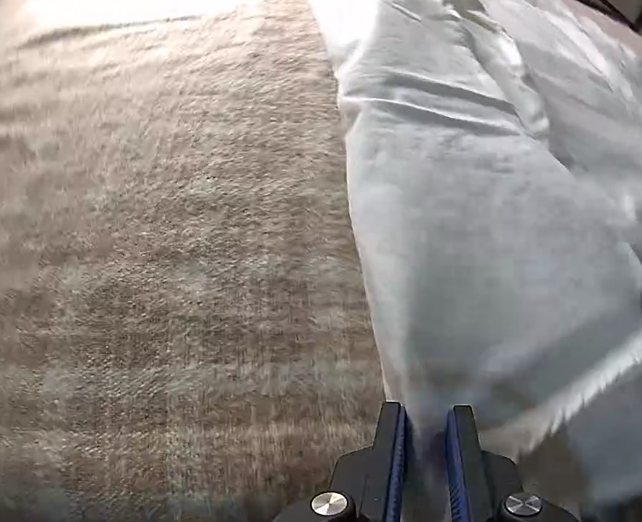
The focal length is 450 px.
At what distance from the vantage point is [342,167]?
18.0 cm

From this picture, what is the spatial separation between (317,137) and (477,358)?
11.6 cm

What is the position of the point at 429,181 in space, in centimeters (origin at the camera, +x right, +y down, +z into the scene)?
(3.6, -2.7, 14.9)

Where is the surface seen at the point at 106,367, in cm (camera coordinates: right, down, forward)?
(-6.8, 3.0, 12.6)

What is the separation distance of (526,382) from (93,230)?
0.163 meters

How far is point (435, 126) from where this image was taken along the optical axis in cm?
16.6

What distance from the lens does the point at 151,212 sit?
0.161 m

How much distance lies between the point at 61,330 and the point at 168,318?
0.136 ft

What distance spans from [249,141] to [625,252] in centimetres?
16.1

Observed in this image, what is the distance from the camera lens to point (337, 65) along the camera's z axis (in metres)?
0.210

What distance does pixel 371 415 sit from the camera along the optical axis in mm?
122

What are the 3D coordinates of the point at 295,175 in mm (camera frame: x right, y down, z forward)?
(-11, -34, 176)

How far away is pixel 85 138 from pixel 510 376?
0.668 ft

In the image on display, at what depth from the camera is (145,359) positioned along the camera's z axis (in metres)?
0.129

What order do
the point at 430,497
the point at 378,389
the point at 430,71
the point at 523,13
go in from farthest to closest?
the point at 523,13, the point at 430,71, the point at 378,389, the point at 430,497

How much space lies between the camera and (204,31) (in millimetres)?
248

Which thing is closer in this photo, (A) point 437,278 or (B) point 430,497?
(B) point 430,497

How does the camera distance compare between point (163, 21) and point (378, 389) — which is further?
point (163, 21)

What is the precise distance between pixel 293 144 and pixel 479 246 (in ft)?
0.298

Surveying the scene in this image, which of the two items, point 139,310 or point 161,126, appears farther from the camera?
point 161,126

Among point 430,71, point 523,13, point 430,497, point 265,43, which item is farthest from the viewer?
point 523,13

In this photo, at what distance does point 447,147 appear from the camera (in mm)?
159

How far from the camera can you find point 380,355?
0.432 feet
